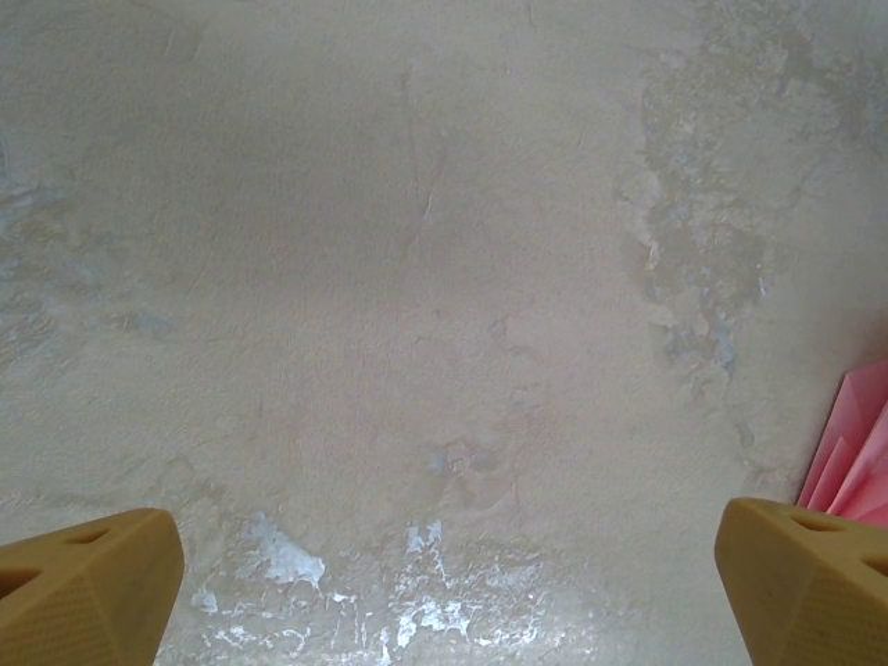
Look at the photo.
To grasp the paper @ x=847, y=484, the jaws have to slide right.
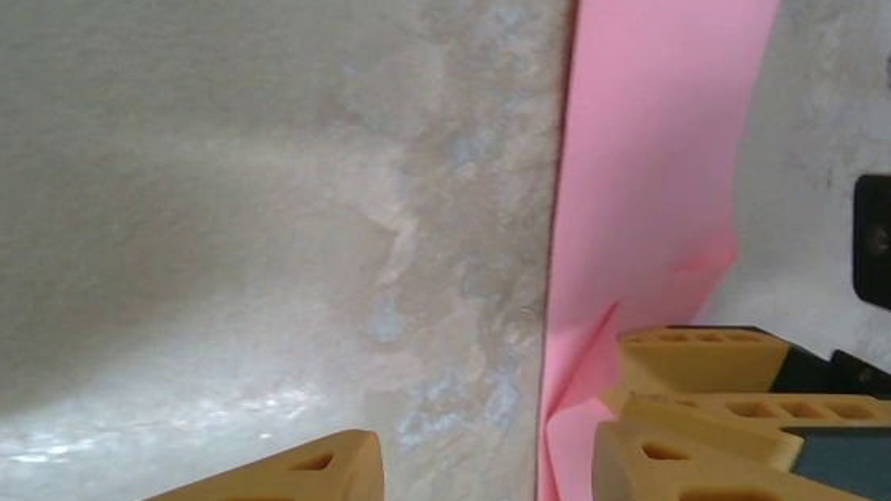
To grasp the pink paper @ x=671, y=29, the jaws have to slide right.
